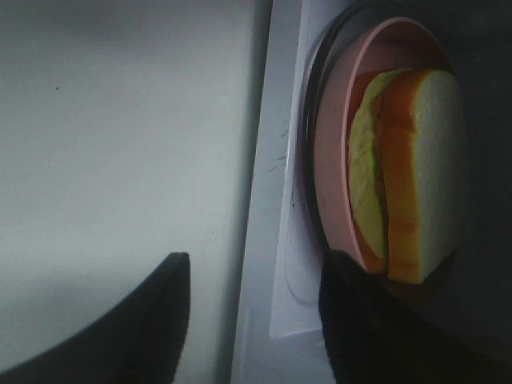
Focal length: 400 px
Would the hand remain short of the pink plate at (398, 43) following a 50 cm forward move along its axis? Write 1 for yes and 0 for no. 0
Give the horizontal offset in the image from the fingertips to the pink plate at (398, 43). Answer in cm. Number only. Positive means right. 11.1
